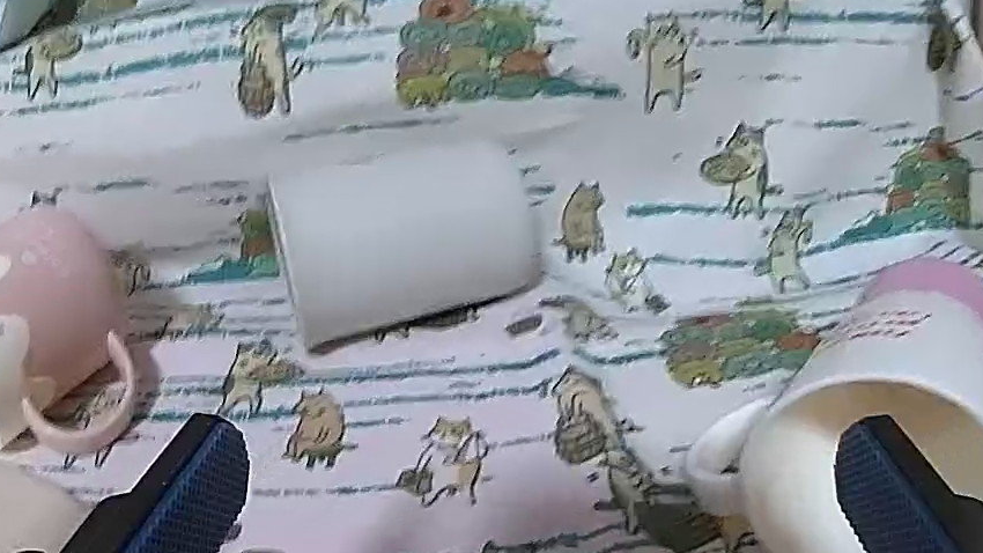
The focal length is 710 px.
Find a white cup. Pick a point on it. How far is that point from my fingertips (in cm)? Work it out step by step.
Where the fingertips would meet: at (550, 409), depth: about 12.9 cm
White cup: at (406, 244), depth: about 28.9 cm
Ahead = object depth - fingertip depth = 28.9 - 12.9 = 16.0 cm
Right of the fingertips: about -5.8 cm
Down from the fingertips: about -2.4 cm
Total distance = sqrt(ahead^2 + right^2 + down^2) = sqrt(16.0^2 + (-5.8)^2 + (-2.4)^2) = 17.2 cm
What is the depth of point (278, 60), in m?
0.319
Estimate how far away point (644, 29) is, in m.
0.343
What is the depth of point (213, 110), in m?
0.319
